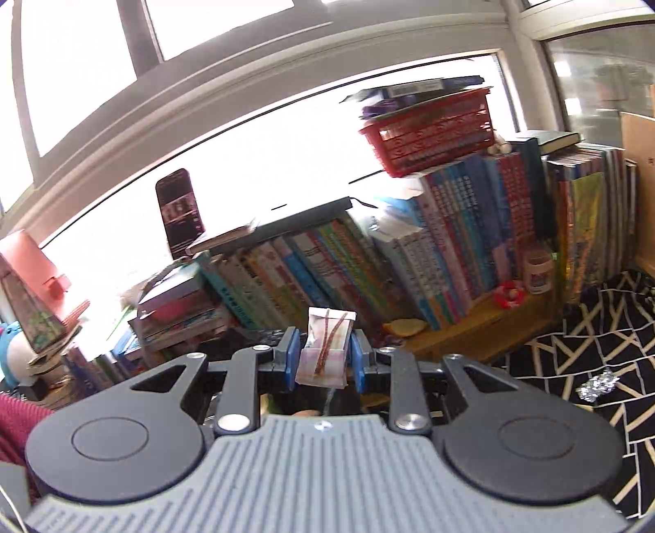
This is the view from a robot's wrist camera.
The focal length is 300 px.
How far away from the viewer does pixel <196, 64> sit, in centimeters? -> 38.7 cm
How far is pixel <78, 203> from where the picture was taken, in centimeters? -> 46.0 cm
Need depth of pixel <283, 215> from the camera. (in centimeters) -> 41.0 cm
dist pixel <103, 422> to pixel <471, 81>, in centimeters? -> 49.7 cm
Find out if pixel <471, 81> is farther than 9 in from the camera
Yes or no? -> Yes
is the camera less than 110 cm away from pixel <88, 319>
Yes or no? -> Yes
